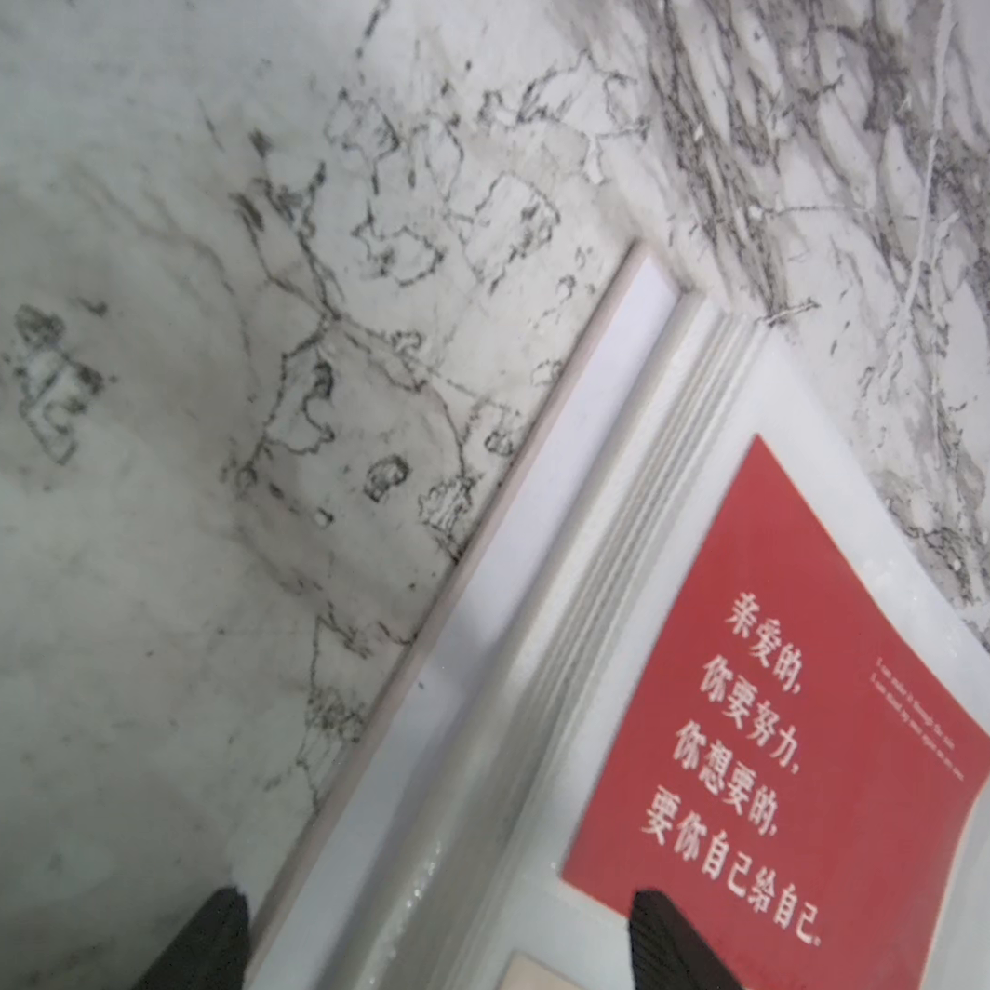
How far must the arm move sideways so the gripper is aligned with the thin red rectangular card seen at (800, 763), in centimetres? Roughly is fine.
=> Right 9 cm.
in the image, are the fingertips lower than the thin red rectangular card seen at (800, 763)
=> Yes.
